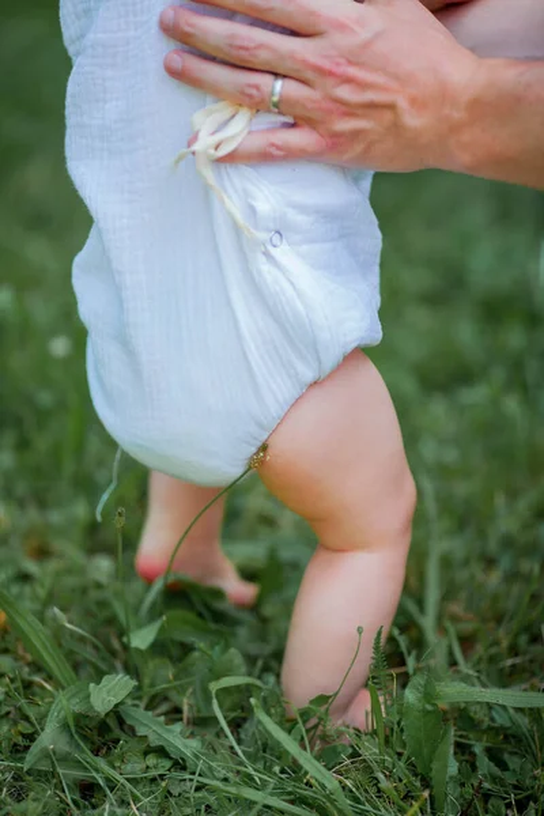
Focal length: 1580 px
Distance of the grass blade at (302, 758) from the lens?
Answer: 891 mm.
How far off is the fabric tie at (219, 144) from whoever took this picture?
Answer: 889 mm.
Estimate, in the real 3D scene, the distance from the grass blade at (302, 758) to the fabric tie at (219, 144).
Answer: 348 mm.
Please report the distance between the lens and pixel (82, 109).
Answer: 934 mm.
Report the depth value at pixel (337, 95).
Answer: 914 mm.
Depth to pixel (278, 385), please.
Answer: 917 mm.
